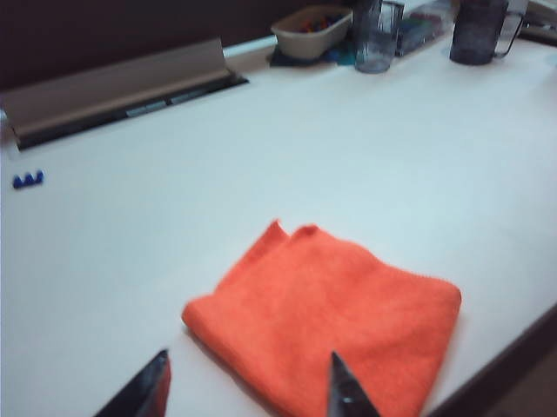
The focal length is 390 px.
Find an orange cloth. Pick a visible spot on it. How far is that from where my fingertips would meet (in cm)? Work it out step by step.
Where the fingertips would meet: at (247, 367), depth ≈ 9.5 cm
Orange cloth: at (334, 321), depth ≈ 29.9 cm
Ahead = object depth − fingertip depth = 29.9 − 9.5 = 20.4 cm
Right of the fingertips ≈ 4.6 cm
Down from the fingertips ≈ 4.7 cm
Total distance = √(ahead² + right² + down²) = √(20.4² + 4.6² + 4.7²) = 21.4 cm
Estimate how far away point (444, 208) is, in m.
0.41
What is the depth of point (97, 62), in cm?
65.2
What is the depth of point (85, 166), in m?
0.51
